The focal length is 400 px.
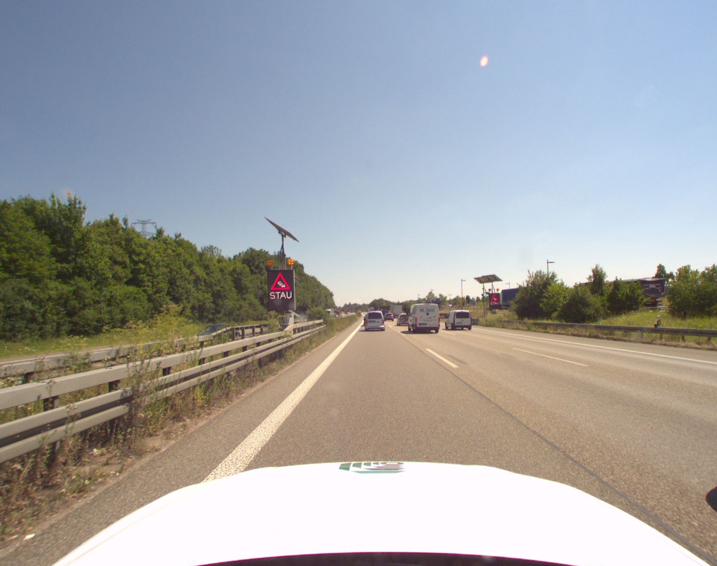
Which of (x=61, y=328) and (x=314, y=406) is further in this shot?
(x=61, y=328)

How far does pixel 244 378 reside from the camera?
8516mm

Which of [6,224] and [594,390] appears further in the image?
[6,224]

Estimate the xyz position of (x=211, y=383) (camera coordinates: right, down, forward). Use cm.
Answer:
(-282, 193, 758)

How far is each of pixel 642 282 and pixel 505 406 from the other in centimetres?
3935

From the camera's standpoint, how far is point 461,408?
635 centimetres

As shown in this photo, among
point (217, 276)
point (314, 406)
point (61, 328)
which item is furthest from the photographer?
point (217, 276)

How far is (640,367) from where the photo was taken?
10688 millimetres

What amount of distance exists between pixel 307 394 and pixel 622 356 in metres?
11.7

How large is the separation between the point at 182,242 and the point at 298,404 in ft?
225

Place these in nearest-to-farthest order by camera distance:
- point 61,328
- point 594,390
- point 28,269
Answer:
1. point 594,390
2. point 28,269
3. point 61,328

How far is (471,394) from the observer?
24.3 feet

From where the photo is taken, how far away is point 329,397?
744 cm

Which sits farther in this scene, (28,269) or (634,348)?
(28,269)

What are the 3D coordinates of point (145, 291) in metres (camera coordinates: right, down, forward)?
(-25.23, 1.12, 47.71)

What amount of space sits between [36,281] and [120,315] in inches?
390

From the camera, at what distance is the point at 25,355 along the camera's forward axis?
25352 millimetres

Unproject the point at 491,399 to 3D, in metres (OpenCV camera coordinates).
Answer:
(2.39, 2.06, 6.93)

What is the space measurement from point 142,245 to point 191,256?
19179 millimetres

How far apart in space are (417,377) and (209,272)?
2567 inches

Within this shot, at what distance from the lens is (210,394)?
6665 millimetres

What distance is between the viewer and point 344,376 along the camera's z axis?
996 cm

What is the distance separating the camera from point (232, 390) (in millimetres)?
7505
